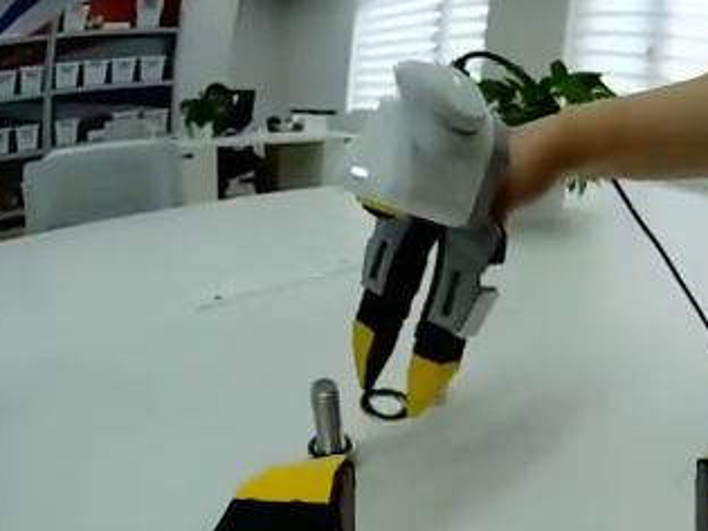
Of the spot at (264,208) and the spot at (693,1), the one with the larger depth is the spot at (693,1).
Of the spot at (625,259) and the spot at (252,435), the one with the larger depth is the spot at (625,259).
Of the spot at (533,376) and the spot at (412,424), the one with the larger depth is the spot at (533,376).
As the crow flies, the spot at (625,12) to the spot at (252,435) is 2749 millimetres.
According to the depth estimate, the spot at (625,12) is 2050 millimetres from the camera.
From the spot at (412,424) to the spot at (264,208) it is 826 millimetres.
